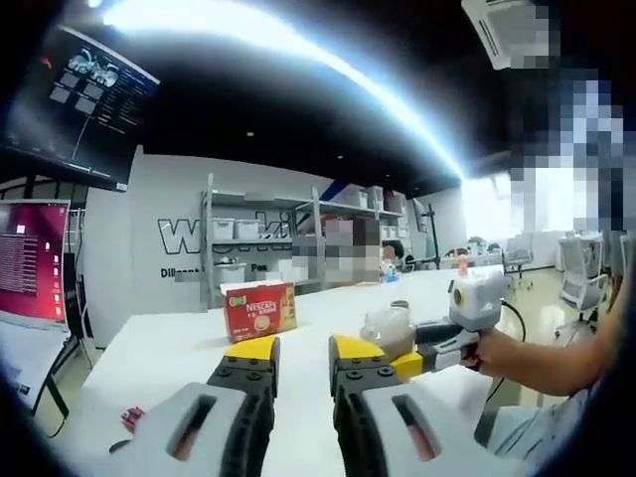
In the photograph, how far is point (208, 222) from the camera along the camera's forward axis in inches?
78.84

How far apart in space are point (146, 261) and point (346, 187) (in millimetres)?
3996

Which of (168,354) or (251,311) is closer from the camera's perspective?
(168,354)

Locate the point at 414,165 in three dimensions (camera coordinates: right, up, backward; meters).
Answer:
(2.218, 1.625, -3.896)

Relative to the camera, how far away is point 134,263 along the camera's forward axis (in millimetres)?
1903

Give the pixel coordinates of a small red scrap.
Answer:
(131, 417)

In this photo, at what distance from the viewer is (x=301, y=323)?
0.765 m

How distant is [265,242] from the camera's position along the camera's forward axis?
278.2 centimetres

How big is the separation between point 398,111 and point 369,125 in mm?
658

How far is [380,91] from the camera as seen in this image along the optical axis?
1.678 metres

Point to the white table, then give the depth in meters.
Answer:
(149, 358), 0.375 meters

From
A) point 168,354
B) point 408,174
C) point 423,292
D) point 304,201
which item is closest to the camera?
point 168,354

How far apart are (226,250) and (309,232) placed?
1.375m

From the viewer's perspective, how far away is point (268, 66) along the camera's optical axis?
4.780 ft

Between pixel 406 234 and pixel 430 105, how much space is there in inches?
130.15

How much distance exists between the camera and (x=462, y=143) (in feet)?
9.246

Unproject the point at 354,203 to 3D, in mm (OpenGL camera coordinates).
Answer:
(809, 720, -3875)

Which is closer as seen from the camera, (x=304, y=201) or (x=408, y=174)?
(x=304, y=201)

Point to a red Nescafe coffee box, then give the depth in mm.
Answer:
[258, 309], 633 mm

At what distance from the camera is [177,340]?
545mm
